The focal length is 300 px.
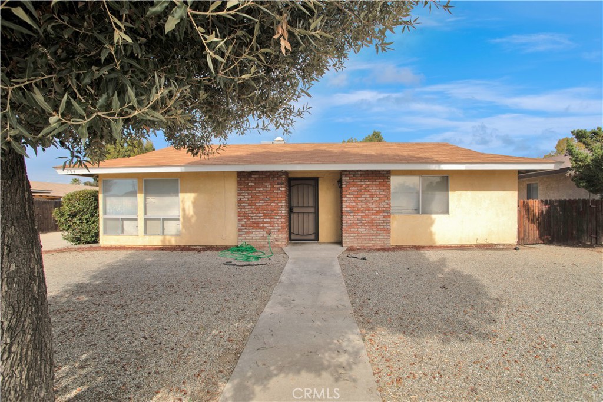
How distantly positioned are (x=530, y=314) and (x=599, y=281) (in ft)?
10.2

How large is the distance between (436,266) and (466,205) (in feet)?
11.9

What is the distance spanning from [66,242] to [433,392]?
14.6m

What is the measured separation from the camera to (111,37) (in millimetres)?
1616

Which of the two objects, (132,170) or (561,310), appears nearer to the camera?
(561,310)

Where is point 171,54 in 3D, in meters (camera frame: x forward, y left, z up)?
(1.95, 0.84, 0.95)

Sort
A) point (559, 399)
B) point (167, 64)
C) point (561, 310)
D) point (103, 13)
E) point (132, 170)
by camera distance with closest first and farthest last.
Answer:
point (103, 13) < point (167, 64) < point (559, 399) < point (561, 310) < point (132, 170)

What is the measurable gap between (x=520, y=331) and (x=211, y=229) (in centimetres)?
849

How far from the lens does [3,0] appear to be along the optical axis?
1.32m

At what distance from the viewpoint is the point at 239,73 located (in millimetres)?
2186

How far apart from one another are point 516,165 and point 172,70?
10.1 m

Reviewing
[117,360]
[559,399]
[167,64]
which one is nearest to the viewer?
[167,64]

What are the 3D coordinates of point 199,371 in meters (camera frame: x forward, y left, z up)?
(3.01, 1.01, -1.71)

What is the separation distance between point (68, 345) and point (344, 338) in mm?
3216

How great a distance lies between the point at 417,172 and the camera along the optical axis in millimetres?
9812

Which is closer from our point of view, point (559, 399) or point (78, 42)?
point (78, 42)

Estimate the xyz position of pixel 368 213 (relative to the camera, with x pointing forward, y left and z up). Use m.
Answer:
(9.39, -2.10, -0.40)

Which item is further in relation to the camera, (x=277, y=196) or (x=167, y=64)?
(x=277, y=196)

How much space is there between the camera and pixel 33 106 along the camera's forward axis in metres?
1.40

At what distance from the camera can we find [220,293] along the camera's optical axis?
538 centimetres

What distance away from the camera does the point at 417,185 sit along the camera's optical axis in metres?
9.88

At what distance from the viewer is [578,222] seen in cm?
1002

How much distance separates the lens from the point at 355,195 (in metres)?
9.40
